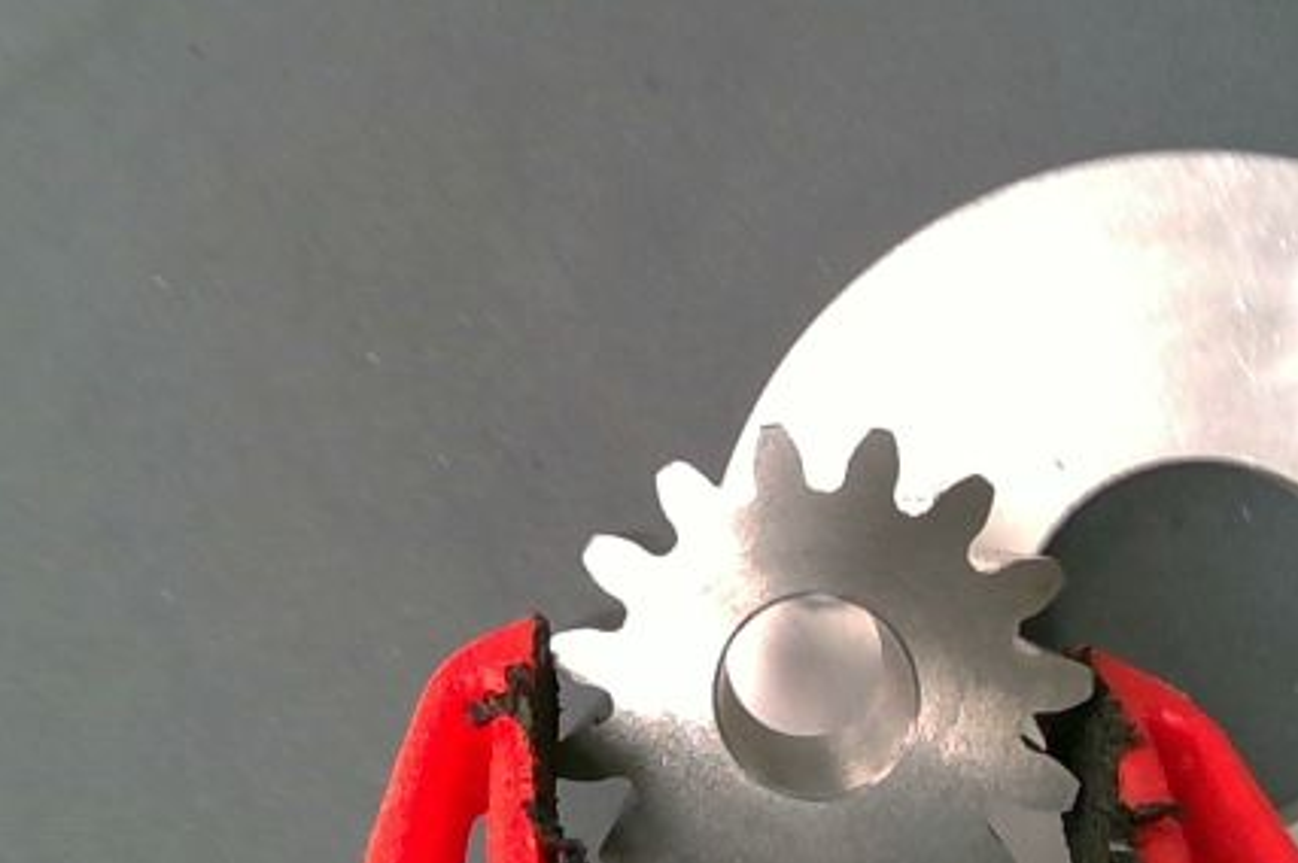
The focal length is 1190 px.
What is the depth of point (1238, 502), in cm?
16.2
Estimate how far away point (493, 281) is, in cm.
17.6
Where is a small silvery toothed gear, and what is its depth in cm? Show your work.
Pixel: (831, 694)
Endpoints: (600, 585), (1051, 810)
Span in pixels = √((1051 − 600)² + (810 − 585)²) = 504 px
True span ≈ 3.7 cm
Distance = focal length × true span ÷ span in pixels = 1190 × 3.7 ÷ 504 = 8.7 cm
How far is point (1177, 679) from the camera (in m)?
0.160
